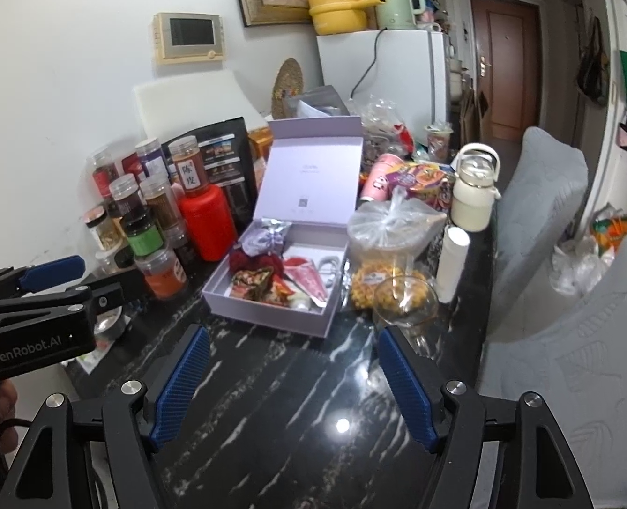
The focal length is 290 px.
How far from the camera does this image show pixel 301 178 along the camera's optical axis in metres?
0.620

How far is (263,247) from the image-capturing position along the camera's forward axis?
0.517 meters

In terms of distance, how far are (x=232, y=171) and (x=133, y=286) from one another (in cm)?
52.4

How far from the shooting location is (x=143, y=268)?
1.593 ft

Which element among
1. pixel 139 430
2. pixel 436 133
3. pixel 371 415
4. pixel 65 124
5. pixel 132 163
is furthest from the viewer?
pixel 436 133

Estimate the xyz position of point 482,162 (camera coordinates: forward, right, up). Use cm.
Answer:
(51.0, 35.8, 19.0)

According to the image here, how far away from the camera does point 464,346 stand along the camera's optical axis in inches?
15.47

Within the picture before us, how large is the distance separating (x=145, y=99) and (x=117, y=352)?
0.583m

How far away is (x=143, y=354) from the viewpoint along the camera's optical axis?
0.441 metres

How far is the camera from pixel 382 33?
0.810 m

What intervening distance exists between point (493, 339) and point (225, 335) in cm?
65.5

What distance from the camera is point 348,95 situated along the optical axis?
3.445 ft

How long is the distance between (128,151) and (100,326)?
41.0 centimetres

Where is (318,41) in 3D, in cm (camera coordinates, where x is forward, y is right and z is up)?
(93.7, 3.8, 85.9)

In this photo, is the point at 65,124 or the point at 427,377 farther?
the point at 65,124

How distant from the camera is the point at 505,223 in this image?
68.4 cm

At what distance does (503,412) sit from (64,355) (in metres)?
0.161

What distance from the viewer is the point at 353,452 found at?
0.300 meters

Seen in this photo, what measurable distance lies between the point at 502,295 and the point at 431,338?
1.188 ft

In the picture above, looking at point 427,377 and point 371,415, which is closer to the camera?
point 427,377

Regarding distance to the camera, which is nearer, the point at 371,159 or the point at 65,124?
the point at 65,124

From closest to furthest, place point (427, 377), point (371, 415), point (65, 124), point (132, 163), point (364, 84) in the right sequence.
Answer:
point (427, 377) → point (371, 415) → point (65, 124) → point (132, 163) → point (364, 84)

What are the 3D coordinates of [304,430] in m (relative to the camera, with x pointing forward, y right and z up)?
(0.332, -0.008, -0.232)
